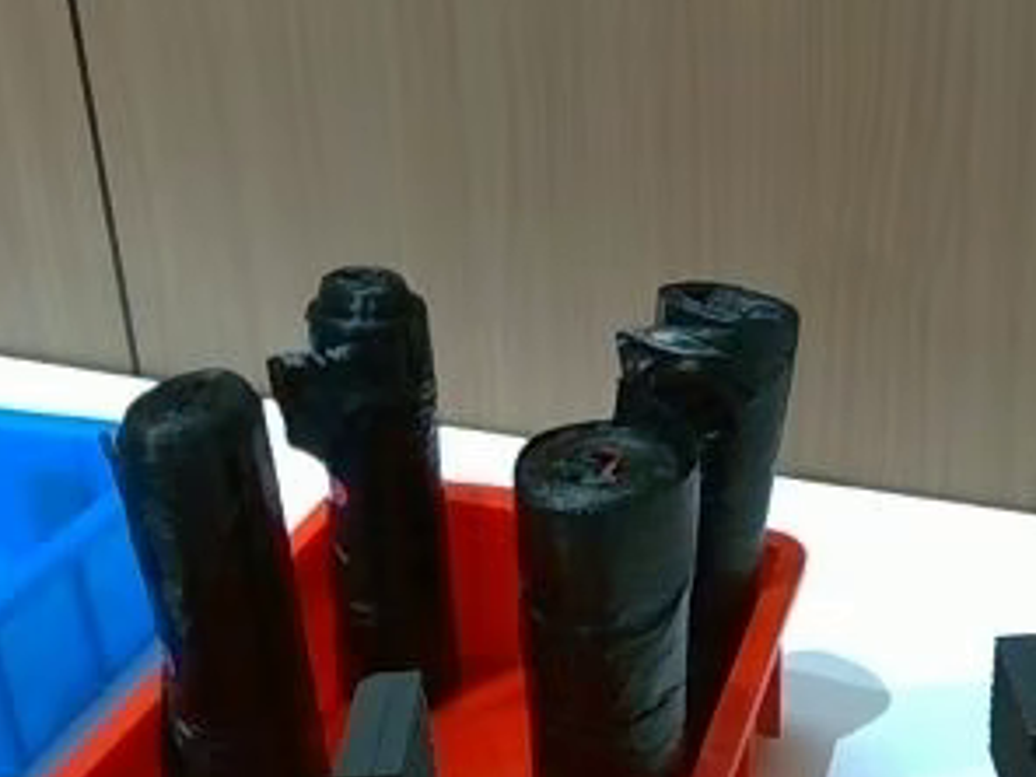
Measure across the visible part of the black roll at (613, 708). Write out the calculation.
True span ≈ 4.0 cm
Endpoints: (530, 708), (684, 708)
Apparent span = 684 - 530 = 154 px
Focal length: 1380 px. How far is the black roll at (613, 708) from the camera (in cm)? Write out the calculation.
Depth = focal length * true span / apparent span = 1380 * 4.0 / 154 = 35.8 cm
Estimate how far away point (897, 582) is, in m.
0.580
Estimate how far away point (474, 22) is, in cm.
63.0
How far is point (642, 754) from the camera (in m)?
0.354
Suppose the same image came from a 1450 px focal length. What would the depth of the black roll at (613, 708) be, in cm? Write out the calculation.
Depth = focal length * true span / apparent span = 1450 * 4.0 / 154 = 37.7 cm
